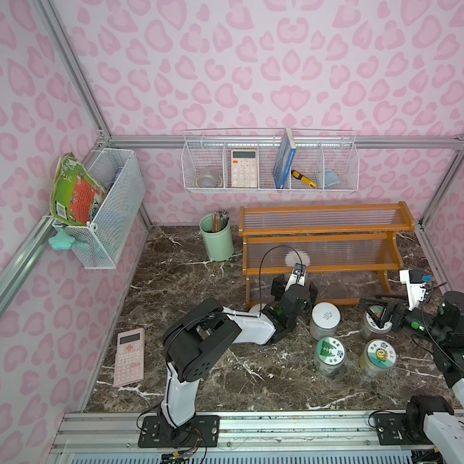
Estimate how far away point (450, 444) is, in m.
0.56
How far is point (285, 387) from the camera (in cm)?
82.0
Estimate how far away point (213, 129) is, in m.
0.96
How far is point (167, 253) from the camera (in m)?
1.14
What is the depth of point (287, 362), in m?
0.86
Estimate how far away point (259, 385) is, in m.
0.82
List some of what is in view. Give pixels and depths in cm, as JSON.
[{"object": "tall white tin jar", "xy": [326, 317], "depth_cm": 85.0}, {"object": "mint green pencil cup", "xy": [219, 244], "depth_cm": 107.6}, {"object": "green red snack bag", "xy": [75, 191], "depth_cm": 74.8}, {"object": "yellow utility knife", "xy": [294, 173], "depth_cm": 100.1}, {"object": "mint star-shaped toy", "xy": [62, 239], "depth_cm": 64.1}, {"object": "pink calculator in basket", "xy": [244, 162], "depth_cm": 95.6}]
